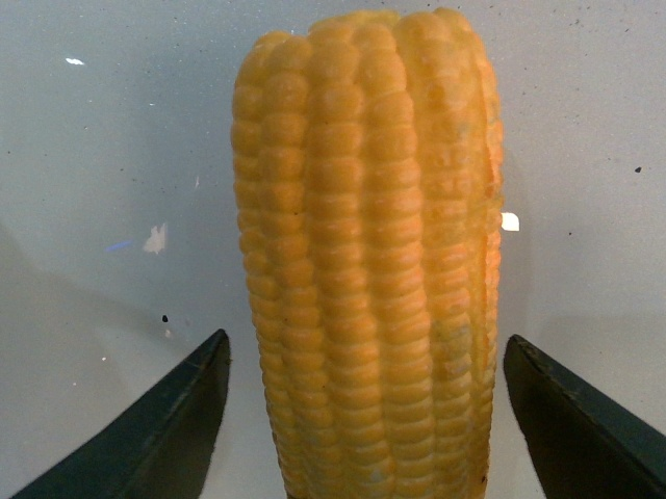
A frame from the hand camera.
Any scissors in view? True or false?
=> false
